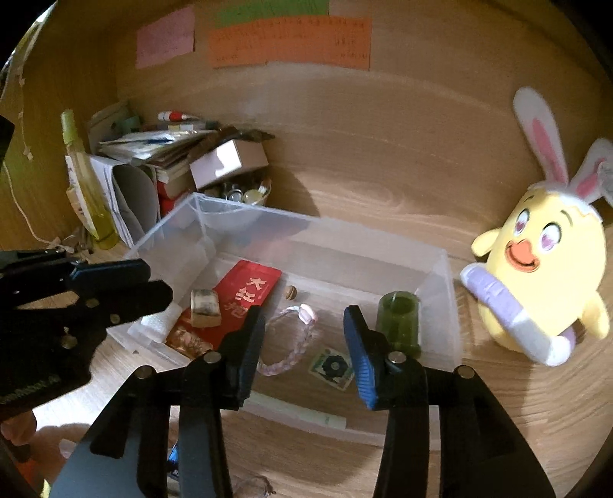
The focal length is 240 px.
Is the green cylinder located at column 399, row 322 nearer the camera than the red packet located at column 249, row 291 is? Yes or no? Yes
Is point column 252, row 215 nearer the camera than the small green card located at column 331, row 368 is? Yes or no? No
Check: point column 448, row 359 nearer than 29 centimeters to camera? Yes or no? Yes
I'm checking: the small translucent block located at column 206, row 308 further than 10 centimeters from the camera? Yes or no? Yes
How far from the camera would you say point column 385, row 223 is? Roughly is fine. 30 centimeters
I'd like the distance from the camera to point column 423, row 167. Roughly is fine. 24 centimeters
